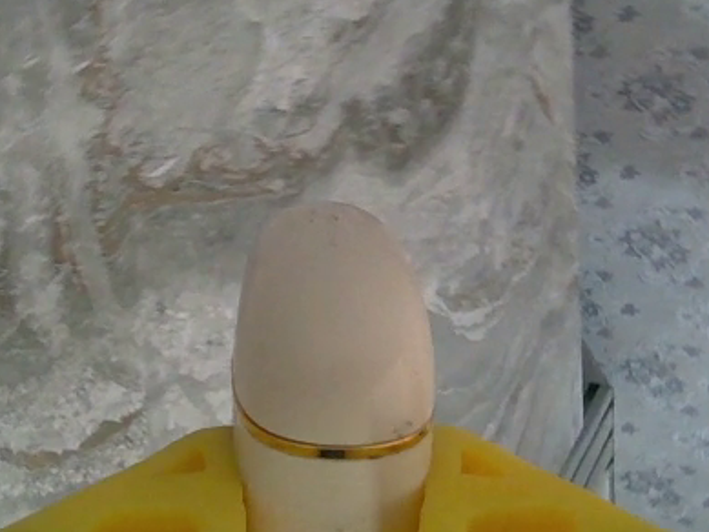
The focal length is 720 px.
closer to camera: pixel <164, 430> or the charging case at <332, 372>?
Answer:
Looks like the charging case at <332, 372>.
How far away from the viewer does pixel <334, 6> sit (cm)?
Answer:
It's roughly 23.5 cm from the lens.
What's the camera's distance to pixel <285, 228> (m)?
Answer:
I'd say 0.083 m.
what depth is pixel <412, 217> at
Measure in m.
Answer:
I'd say 0.298 m.
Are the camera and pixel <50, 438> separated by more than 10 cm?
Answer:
yes
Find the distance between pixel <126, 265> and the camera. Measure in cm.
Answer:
The depth is 17.9 cm.
